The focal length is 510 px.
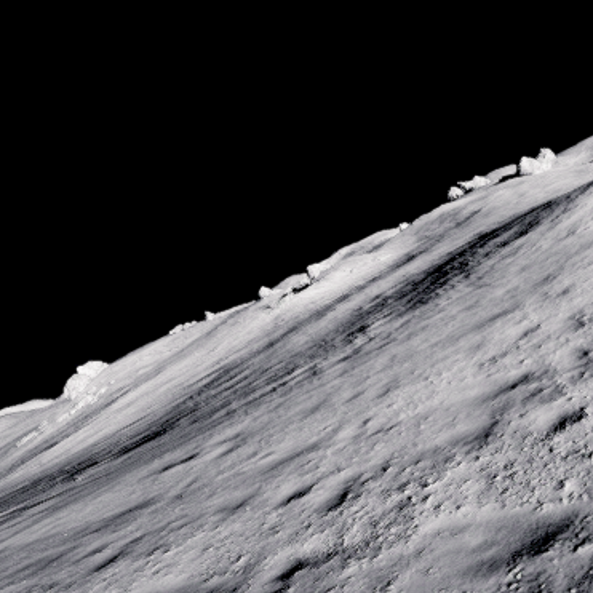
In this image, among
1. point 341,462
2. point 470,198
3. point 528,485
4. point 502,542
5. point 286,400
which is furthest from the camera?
point 470,198

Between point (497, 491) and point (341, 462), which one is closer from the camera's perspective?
point (497, 491)

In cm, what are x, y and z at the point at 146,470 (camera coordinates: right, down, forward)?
(-394, 474, 1416)

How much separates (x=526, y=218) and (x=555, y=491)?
2214 centimetres

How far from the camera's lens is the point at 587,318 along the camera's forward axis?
9271 mm

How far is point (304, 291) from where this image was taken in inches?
1889

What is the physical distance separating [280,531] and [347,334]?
1455cm

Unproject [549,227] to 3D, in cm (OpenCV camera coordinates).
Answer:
(989, -266, 1901)

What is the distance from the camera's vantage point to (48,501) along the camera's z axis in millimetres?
17391

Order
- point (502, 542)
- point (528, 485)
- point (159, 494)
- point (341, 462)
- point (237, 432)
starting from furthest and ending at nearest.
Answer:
point (237, 432)
point (159, 494)
point (341, 462)
point (528, 485)
point (502, 542)

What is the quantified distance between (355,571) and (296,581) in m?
0.73

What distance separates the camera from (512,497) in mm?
5192

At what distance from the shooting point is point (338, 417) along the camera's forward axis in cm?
1066

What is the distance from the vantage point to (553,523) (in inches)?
176

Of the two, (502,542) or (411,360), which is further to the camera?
(411,360)

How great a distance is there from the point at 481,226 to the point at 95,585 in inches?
1485

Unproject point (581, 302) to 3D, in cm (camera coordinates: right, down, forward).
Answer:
(609, 14, 1020)

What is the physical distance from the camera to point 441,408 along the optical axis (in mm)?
8581

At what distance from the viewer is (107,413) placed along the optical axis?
42510 mm

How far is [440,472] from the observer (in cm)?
636

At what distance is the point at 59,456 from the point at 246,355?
13328 mm

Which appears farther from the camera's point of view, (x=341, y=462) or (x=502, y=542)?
(x=341, y=462)

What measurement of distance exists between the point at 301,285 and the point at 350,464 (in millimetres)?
43825
